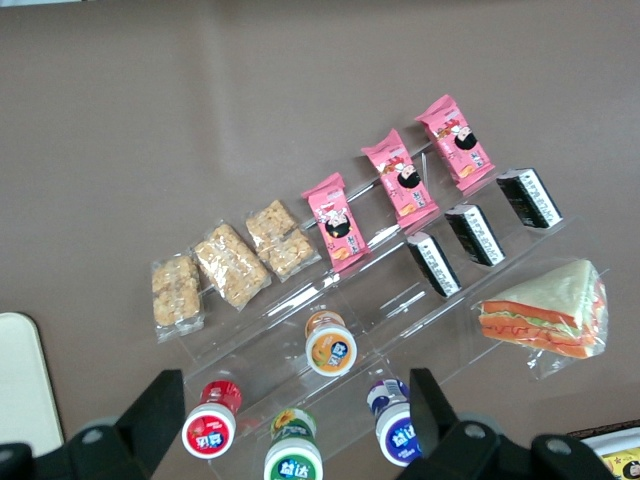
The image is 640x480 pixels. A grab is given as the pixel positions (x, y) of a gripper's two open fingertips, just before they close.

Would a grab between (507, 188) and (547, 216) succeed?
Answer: No

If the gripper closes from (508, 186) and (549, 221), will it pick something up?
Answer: No

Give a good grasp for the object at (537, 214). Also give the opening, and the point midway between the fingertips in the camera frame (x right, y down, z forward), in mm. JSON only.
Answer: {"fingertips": [[501, 210], [556, 196]], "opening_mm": 75, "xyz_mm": [257, -47, 482]}

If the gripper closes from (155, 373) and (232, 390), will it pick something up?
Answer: No

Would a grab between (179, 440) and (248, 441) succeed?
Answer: Yes

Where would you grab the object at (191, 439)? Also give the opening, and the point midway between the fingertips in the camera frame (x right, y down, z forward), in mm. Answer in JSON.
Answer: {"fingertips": [[188, 410], [245, 431]], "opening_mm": 69, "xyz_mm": [-123, 207, 440]}

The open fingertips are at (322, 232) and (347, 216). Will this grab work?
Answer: No

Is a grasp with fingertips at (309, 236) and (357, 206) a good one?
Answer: Yes

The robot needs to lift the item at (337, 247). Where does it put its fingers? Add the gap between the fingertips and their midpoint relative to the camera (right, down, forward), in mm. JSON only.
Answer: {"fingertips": [[312, 233], [356, 214]], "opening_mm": 67, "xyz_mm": [15, -23, 541]}

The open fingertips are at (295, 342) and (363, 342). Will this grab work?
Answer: Yes

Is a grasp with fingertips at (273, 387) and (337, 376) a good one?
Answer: No

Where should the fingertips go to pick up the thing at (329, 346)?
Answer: [[297, 350], [361, 335]]

